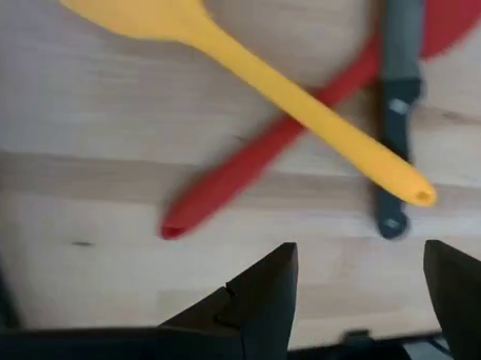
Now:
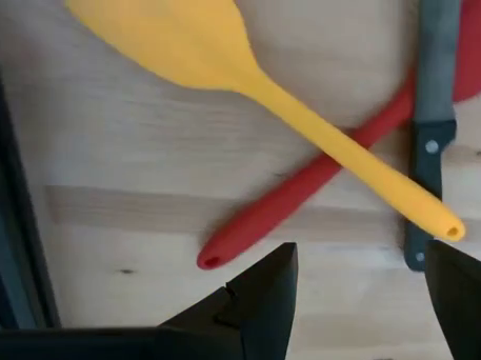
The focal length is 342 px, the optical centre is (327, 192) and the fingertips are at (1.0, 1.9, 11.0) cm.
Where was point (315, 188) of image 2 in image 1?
[279, 152]
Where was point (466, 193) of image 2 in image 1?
[436, 157]
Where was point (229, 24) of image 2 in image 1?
out of view
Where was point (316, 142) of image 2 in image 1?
[277, 102]
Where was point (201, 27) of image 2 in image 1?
out of view
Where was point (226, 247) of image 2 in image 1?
[188, 217]
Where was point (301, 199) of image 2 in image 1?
[265, 164]
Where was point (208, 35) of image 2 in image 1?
out of view
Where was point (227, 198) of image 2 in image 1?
[186, 163]
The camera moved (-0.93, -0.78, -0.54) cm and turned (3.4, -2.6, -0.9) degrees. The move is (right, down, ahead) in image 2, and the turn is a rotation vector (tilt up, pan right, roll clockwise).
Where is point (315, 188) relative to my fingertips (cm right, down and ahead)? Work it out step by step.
Same point in image 1: (279, 152)
Lens distortion: small
With the camera's turn undone = (279, 152) rotated by (-3.4, 2.6, 0.9) degrees = (295, 172)
Shift in x = 295 - 315 = -20 px
Pixels from centre = 295 - 327 = -32 px
Depth = (focal length * move right - pixels from centre * move ahead) / shift = (342 * (-0.93) - (-32) * (-0.54)) / (-20) = (-318.06 - 17.28) / (-20) = -335.34 / (-20) = 16.8 cm
Right of the camera = (x - centre x) * depth / focal length = (315 - 327) * 16.8 / 342 = -0.6 cm
Down from the camera = (y - centre y) * depth / focal length = (188 - 192) * 16.8 / 342 = -0.2 cm
From the fingertips = (right, down, depth) - fingertips = (-0.6, -0.2, 16.8) - (1.0, 1.9, 11.0) = (-1.6, -2.1, 5.8) cm
Between the fingers? no
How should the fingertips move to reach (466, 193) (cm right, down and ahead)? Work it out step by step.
Same point in image 1: (436, 157)
Lens distortion: small
With the camera's turn undone = (436, 157) rotated by (-3.4, 2.6, 0.9) degrees = (453, 179)
Shift in y = 179 - 193 = -14 px
Pixels from centre = 179 - 192 = -13 px
Depth = (focal length * move down - pixels from centre * move ahead) / shift = (342 * (-0.78) - (-13) * (-0.54)) / (-14) = (-266.76 - 7.02) / (-14) = -273.78 / (-14) = 19.6 cm
Right of the camera = (x - centre x) * depth / focal length = (466 - 327) * 19.6 / 342 = 8.0 cm
Down from the camera = (y - centre y) * depth / focal length = (193 - 192) * 19.6 / 342 = 0.1 cm
From the fingertips = (right, down, depth) - fingertips = (8.0, 0.1, 19.6) - (1.0, 1.9, 11.0) = (7.0, -1.8, 8.6) cm
Between the fingers? no
